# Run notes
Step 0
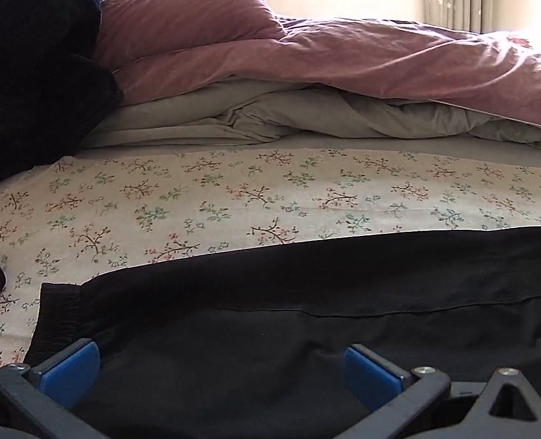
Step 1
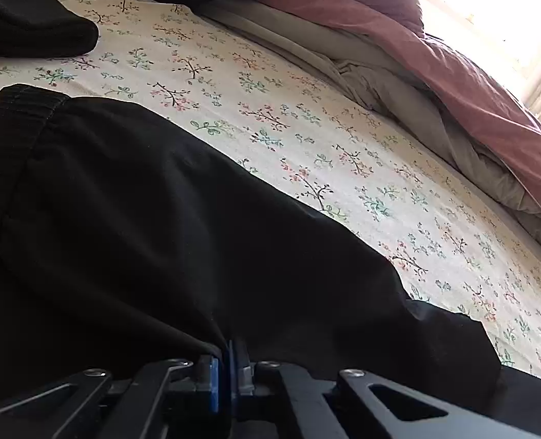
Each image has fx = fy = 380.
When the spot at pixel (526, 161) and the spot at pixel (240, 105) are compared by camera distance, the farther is the spot at pixel (526, 161).
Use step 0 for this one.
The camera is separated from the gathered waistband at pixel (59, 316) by 0.31 m.
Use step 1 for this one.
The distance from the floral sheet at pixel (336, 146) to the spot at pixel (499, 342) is 0.29 m.
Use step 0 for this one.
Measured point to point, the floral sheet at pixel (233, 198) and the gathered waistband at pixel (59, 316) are 0.26 m apart.
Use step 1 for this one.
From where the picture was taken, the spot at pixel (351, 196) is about 0.37 m away.
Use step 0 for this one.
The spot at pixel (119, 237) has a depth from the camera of 0.43 m.
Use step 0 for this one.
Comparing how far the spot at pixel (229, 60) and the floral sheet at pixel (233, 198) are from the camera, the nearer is the floral sheet at pixel (233, 198).
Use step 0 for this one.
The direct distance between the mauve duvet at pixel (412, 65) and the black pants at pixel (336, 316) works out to 0.50 m.
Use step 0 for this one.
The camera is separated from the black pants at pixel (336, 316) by 0.33 m.
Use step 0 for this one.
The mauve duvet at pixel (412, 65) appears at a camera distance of 0.61 m.
